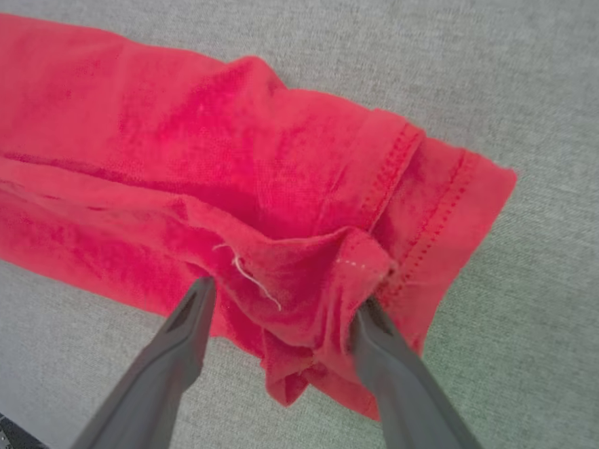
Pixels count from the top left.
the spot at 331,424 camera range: 13.5 cm.
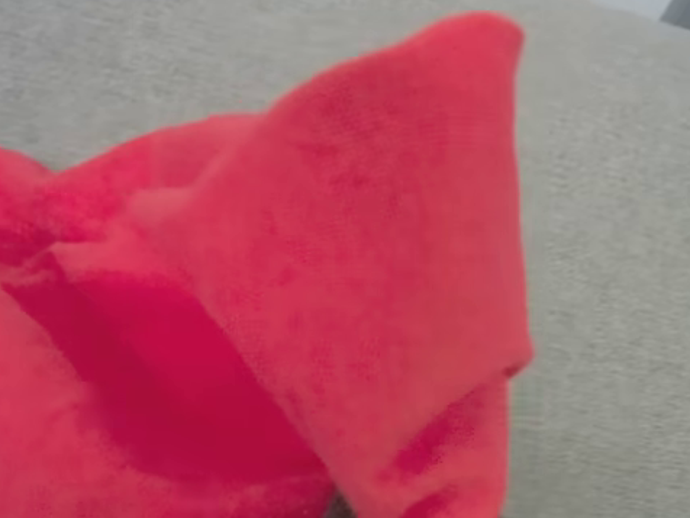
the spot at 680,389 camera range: 22.9 cm.
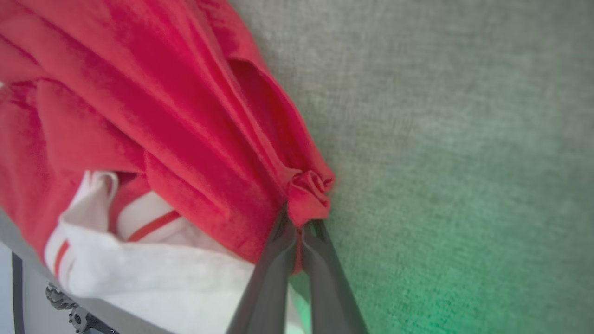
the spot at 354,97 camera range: 6.9 cm.
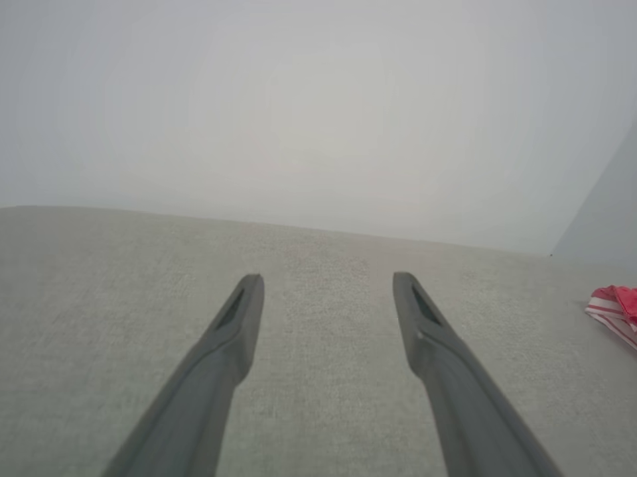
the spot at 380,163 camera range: 50.4 cm.
